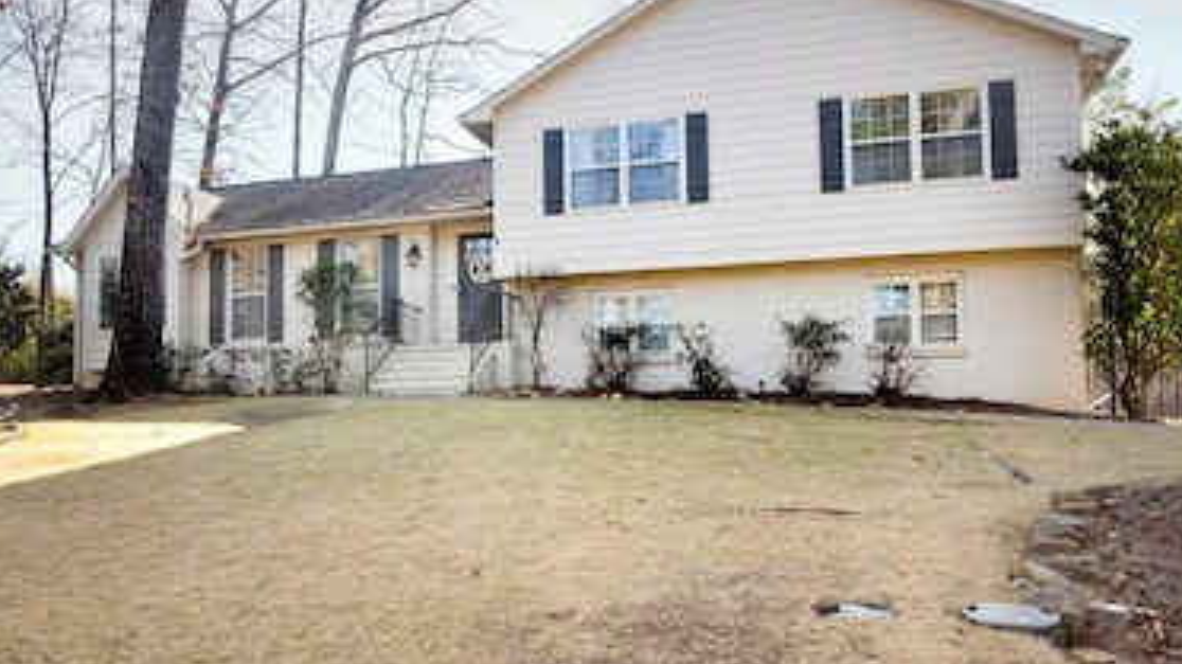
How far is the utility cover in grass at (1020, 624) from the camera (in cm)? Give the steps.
Edge pixels: (961, 610), (1065, 635)
True size ≈ 36.0 cm
Apparent size = √((1065 - 961)² + (635 - 610)²) = 107 px
Focal length ≈ 940 px
Distance = focal length · true size / apparent size = 940 · 36.0 / 107 = 316.3 cm
